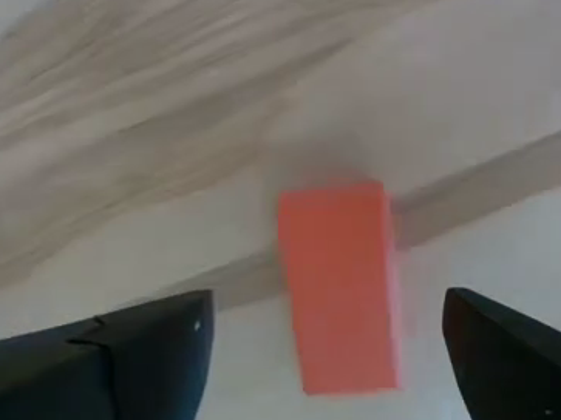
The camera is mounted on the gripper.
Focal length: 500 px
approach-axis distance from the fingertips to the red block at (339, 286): 0.029 m.
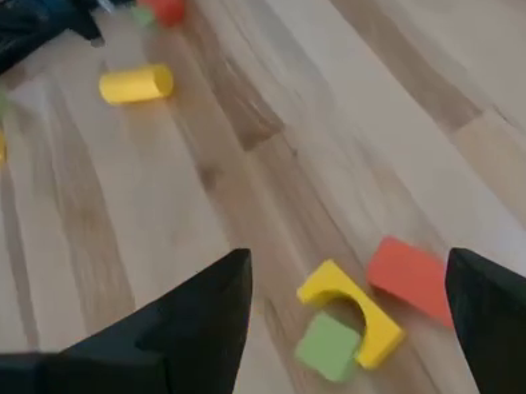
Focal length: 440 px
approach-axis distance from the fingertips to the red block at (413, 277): 0.122 m.
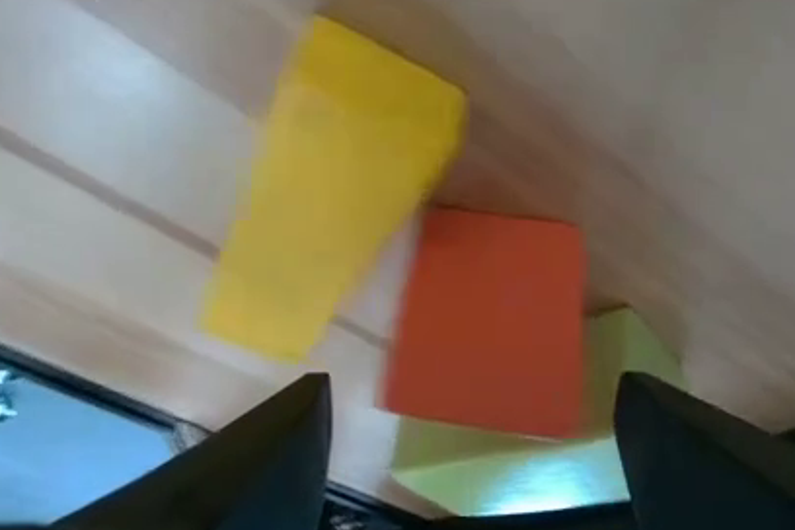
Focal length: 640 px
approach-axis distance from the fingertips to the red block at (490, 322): 0.006 m.
